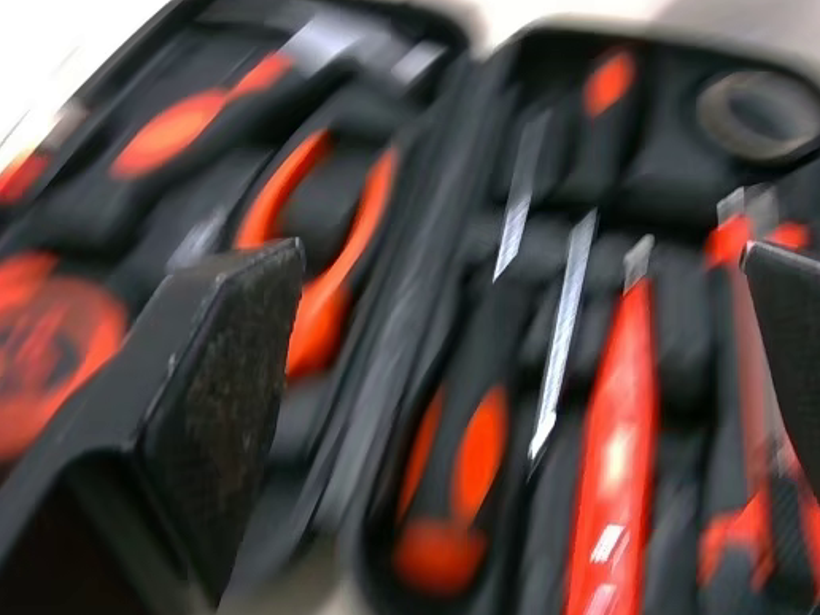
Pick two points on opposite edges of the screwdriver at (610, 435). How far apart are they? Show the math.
Physical size ≈ 1.9 cm
Endpoints: (585, 433), (653, 440)
Apparent size = √((653 − 585)² + (440 − 433)²) = 68 px
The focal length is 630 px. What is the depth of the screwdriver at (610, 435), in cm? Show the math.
Distance from the camera = focal length × physical size ÷ apparent size = 630 × 1.9 ÷ 68 = 17.6 cm
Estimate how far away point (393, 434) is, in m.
0.17
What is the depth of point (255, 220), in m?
0.21
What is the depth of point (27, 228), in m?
0.21
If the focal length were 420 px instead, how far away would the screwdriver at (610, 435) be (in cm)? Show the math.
Distance from the camera = focal length × physical size ÷ apparent size = 420 × 1.9 ÷ 68 = 11.7 cm
